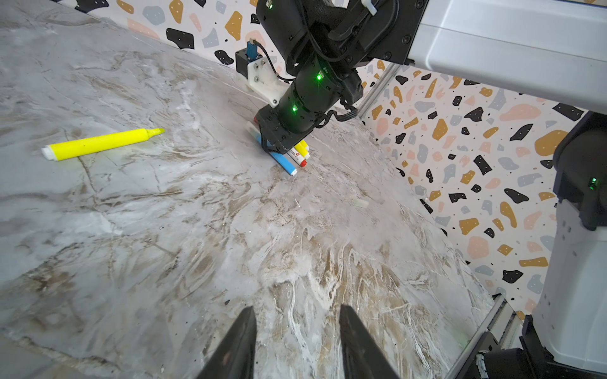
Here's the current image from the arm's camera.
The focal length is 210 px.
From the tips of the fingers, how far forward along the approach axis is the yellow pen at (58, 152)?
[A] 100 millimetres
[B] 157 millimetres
B
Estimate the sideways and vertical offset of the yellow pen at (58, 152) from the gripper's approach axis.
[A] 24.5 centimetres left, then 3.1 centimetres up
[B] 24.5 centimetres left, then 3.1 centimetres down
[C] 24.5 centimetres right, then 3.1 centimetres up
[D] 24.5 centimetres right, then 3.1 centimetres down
A
